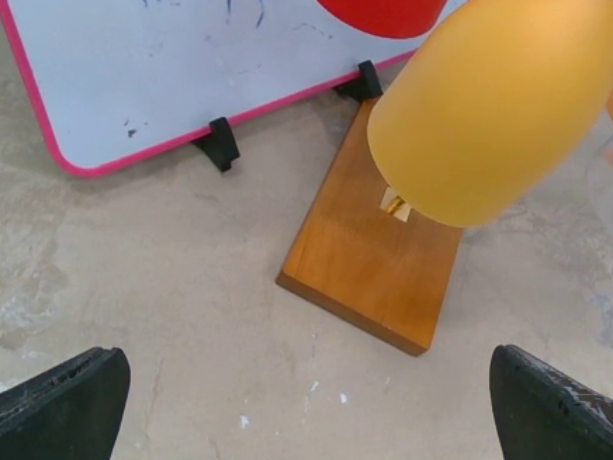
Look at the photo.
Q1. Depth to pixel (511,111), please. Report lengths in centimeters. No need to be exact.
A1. 22cm

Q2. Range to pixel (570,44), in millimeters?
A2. 205mm

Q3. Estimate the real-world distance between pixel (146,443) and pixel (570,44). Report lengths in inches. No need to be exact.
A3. 12in

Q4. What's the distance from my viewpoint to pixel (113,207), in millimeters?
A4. 418mm

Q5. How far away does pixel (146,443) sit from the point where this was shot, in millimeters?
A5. 353mm

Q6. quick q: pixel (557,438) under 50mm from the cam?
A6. no

